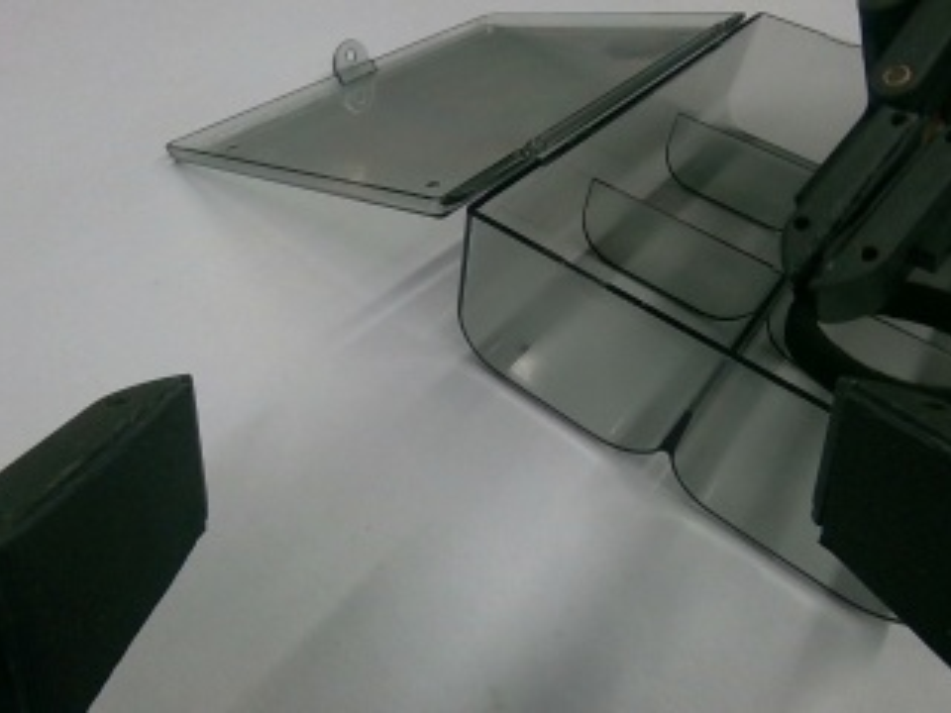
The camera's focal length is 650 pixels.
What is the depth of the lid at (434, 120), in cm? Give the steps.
True span ~ 15.1 cm
Edge pixels: (206, 163), (664, 77)
Span in the image = sqrt((664 - 206)**2 + (163 - 77)**2) = 466 px
Depth = focal length * true span / span in the image = 650 * 15.1 / 466 = 21.1 cm
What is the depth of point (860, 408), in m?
0.076
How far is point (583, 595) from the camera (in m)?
0.136
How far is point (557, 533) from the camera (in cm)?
14.5
